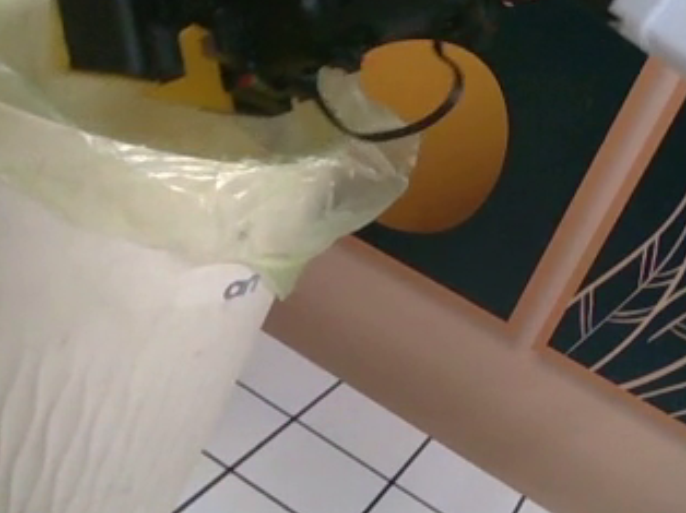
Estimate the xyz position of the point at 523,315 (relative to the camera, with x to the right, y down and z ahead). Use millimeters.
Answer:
(169, 56, 797)

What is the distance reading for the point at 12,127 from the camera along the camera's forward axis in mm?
330

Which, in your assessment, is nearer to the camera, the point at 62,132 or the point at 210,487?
the point at 62,132

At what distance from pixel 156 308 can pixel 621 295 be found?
1.611 feet

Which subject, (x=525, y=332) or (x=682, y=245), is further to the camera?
(x=525, y=332)

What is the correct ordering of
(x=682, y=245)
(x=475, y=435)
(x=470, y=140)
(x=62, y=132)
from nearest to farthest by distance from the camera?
(x=62, y=132), (x=682, y=245), (x=470, y=140), (x=475, y=435)

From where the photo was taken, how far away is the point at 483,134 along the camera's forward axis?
2.549 feet

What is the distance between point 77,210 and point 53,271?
3.2 cm

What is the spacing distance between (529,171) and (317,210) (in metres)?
0.39

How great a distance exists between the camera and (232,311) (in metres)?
0.42

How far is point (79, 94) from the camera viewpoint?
19.70 inches

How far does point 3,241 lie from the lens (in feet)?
1.17

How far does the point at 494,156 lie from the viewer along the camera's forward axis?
2.549 feet

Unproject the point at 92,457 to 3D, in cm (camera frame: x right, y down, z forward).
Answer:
(-12.4, 10.1, 43.1)

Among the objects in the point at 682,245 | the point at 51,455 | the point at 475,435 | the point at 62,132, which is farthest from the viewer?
the point at 475,435

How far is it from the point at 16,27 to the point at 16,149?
238 mm

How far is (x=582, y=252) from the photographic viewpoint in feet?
2.50

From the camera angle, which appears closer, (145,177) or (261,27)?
(145,177)

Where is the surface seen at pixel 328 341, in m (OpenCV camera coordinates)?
(-0.014, 0.088, 0.884)

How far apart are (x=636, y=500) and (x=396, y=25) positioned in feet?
1.88

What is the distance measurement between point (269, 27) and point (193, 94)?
0.277 feet

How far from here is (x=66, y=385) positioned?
400 mm

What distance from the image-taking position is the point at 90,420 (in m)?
0.42
